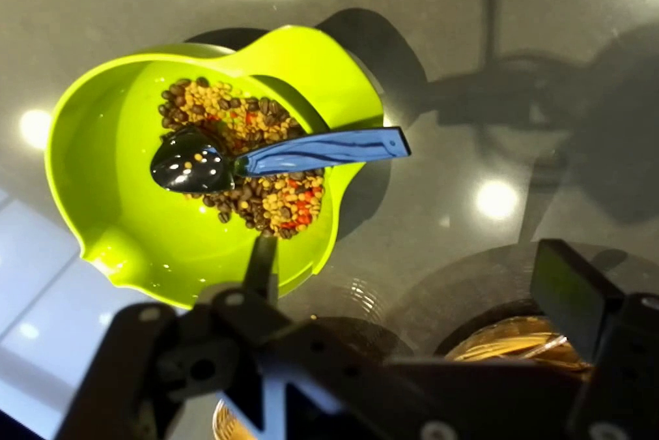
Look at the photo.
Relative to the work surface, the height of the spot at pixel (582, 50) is 0 cm.
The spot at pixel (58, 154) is 8 cm above the work surface.
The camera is 32 cm above the work surface.
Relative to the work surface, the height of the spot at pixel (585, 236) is 0 cm.
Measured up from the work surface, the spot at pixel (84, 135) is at 5 cm.
